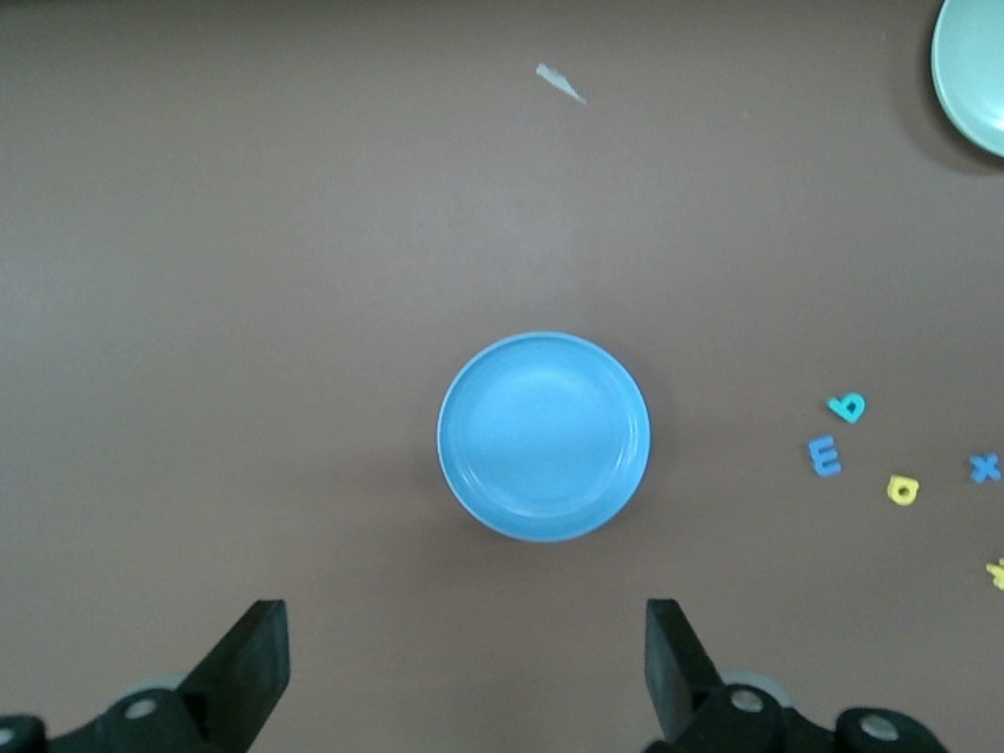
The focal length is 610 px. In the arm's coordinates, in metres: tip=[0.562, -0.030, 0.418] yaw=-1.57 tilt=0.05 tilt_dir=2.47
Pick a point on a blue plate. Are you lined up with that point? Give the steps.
Blue plate: at (543, 438)
Going straight down, the gripper lands at: (511, 390)
Error right in the picture ≈ 0.030 m
Error up in the picture ≈ -0.047 m
Picture right, in the arm's axes = (cos(yaw), sin(yaw)) = (cos(-1.57), sin(-1.57)) = (0.001, -1.000)
Picture up, in the arm's axes = (-sin(yaw), cos(yaw)) = (1.000, 0.001)
Move = error right × picture right + error up × picture up = 0.030 × (0.001, -1.000) + (-0.047) × (1.000, 0.001) = (-0.047, -0.030) m
New position = tip + move = (0.562, -0.030) + (-0.047, -0.030) = (0.515, -0.060) m
Distance to move = √((-0.047)² + (-0.030)²) = 0.056 m
Lined up (within 0.02 m)? 0.056 ≥ 0.02, so no
